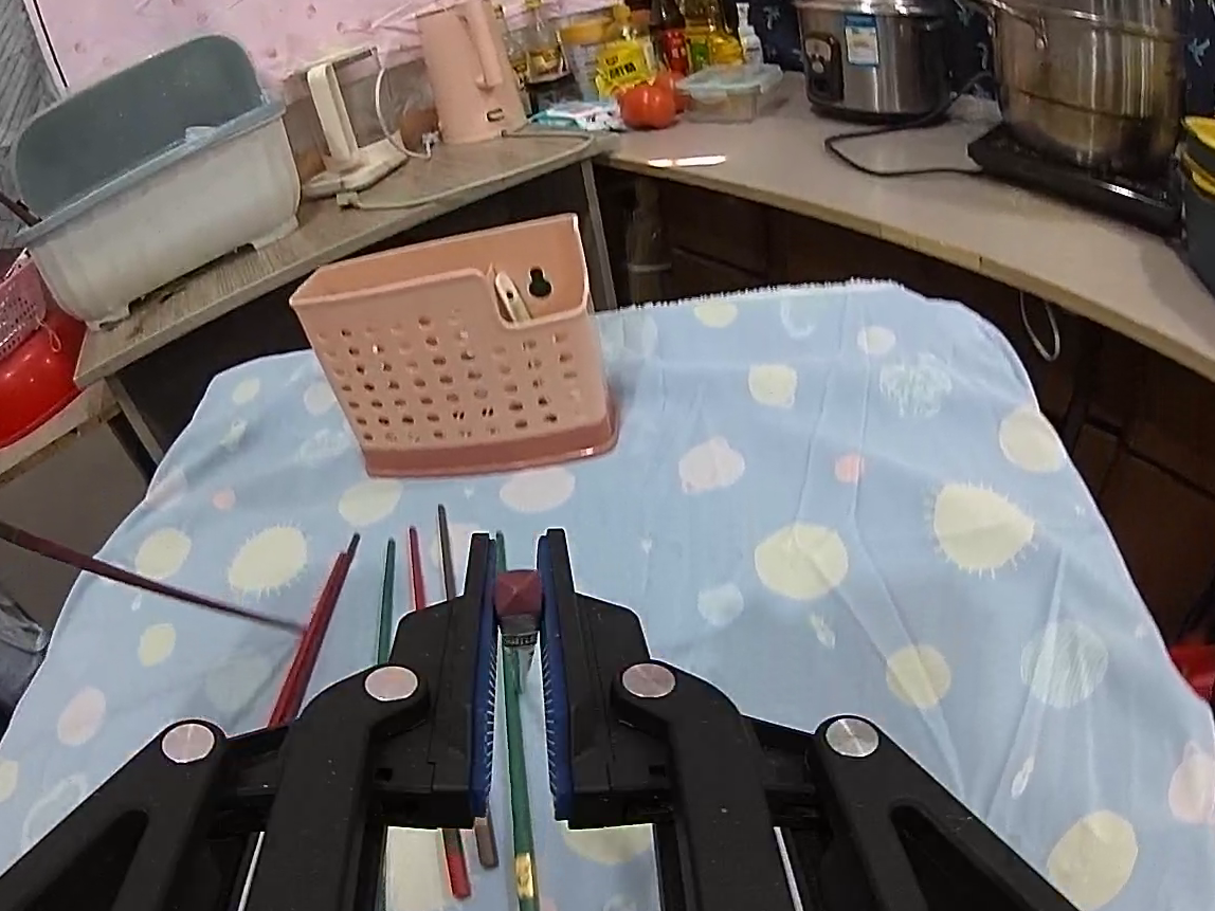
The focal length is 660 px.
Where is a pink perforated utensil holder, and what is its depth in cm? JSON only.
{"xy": [440, 386], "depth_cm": 41.9}
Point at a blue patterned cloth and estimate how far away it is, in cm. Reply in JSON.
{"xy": [834, 506], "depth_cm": 34.0}
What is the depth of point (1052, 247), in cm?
46.3
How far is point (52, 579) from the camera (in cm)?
78.0
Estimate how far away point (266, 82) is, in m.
0.932
